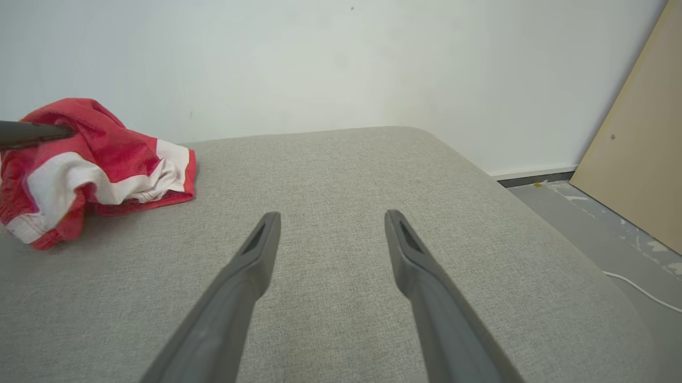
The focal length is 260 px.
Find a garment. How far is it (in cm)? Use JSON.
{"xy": [72, 184], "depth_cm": 20.7}
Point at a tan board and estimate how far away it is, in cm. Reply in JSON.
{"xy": [628, 172], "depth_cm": 79.7}
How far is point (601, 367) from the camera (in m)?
0.177
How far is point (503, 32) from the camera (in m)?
0.646
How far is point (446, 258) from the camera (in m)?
0.250
